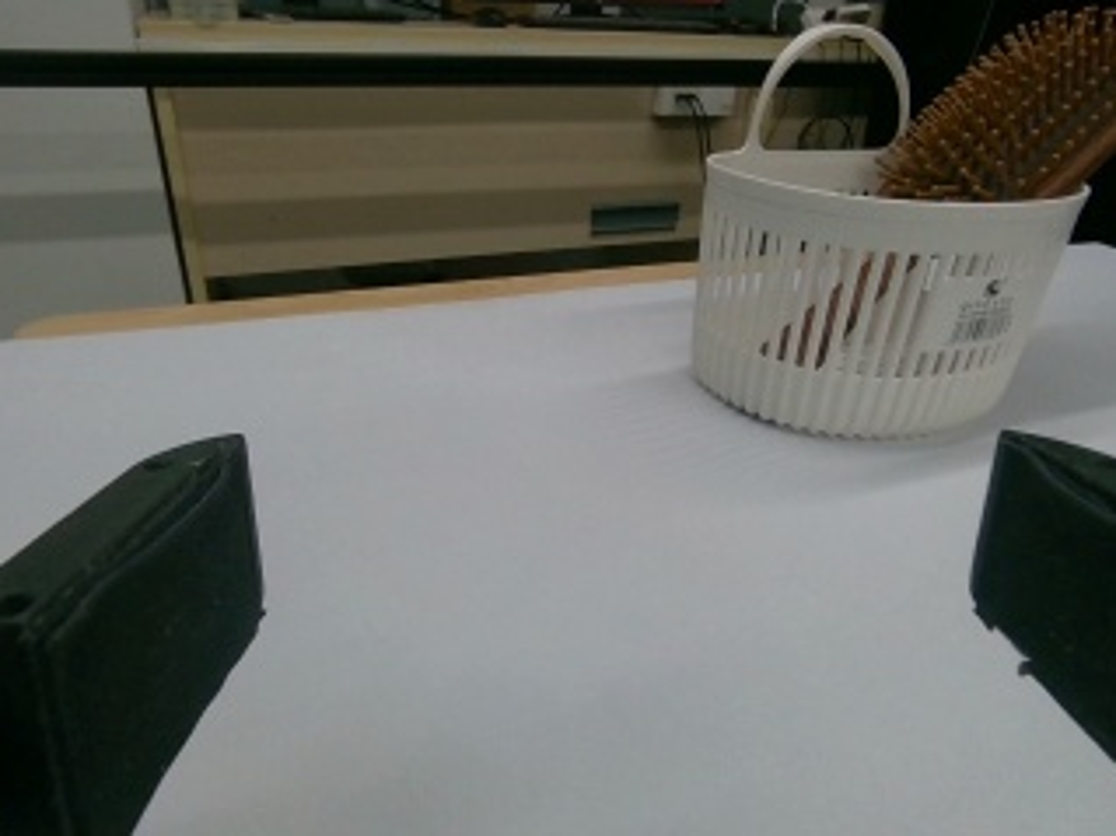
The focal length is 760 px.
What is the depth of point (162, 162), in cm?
125.6
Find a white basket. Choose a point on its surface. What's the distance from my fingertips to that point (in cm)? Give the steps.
Where the fingertips would meet: at (597, 467), depth: about 11.4 cm
White basket: at (893, 372), depth: about 30.0 cm
Forward = object depth - fingertip depth = 30.0 - 11.4 = 18.6 cm
Right of the fingertips: about 13.3 cm
Down from the fingertips: about -2.5 cm
Straight-line distance = sqrt(forward^2 + right^2 + down^2) = sqrt(18.6^2 + 13.3^2 + (-2.5)^2) = 23.0 cm
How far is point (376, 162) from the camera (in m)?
1.393
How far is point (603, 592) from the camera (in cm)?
23.1
